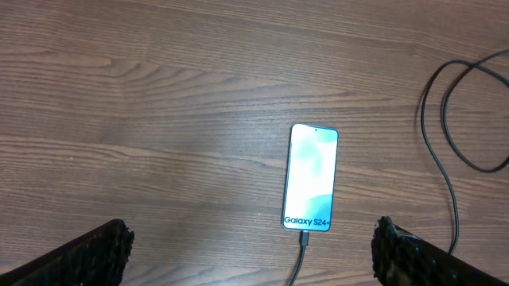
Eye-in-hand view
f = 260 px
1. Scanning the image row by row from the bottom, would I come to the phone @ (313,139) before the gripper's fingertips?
No.
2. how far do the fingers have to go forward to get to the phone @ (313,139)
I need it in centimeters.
29.1 centimeters.
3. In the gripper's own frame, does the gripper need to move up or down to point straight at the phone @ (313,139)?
Down.
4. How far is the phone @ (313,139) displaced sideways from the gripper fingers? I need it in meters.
Right: 0.091 meters.
